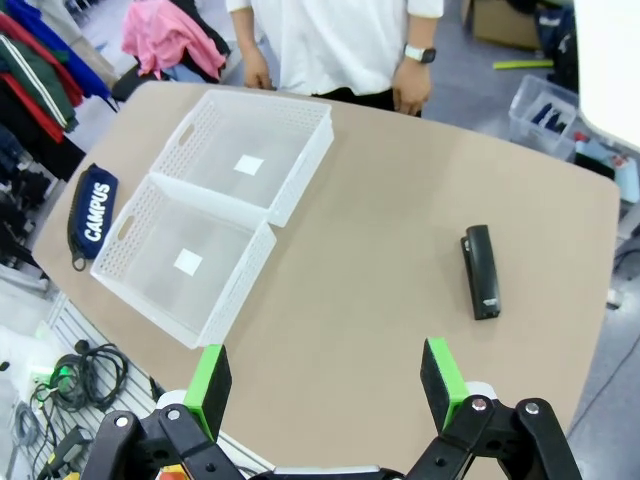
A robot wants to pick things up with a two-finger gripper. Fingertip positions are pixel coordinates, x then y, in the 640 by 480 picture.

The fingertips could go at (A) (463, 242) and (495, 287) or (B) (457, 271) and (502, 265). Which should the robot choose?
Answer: B

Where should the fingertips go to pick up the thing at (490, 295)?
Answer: [[462, 278], [500, 273]]

